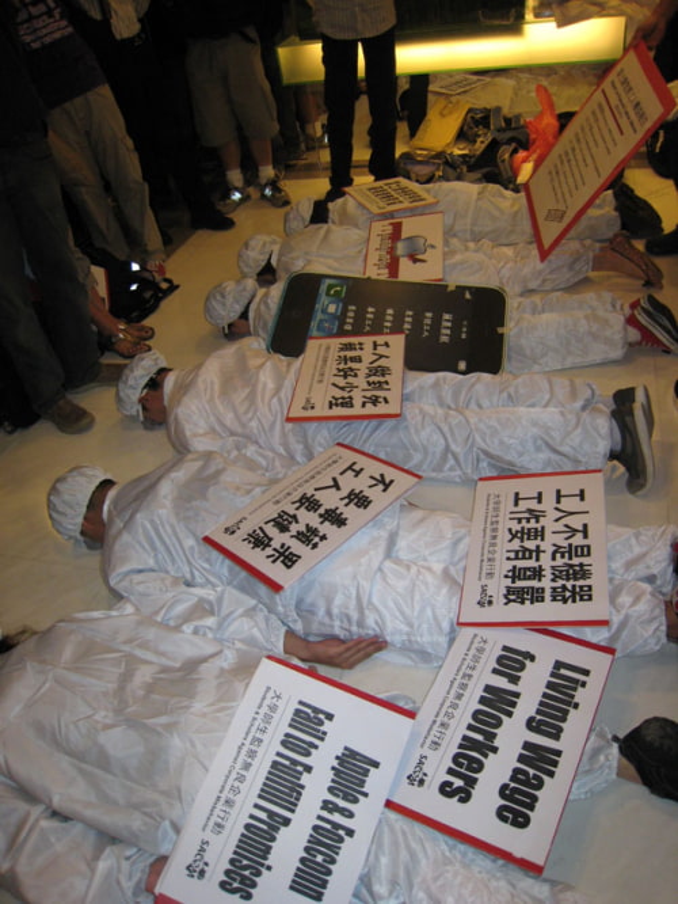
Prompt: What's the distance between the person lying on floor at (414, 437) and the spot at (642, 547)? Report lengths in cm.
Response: 73 cm

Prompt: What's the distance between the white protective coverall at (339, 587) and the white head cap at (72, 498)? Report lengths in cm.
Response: 83 cm

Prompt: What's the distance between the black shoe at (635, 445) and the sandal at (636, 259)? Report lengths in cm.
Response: 113 cm

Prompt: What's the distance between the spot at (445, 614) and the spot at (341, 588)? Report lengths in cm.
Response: 27 cm

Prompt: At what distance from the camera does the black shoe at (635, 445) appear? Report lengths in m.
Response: 2.42 m

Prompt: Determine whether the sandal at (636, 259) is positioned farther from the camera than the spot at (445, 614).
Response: yes

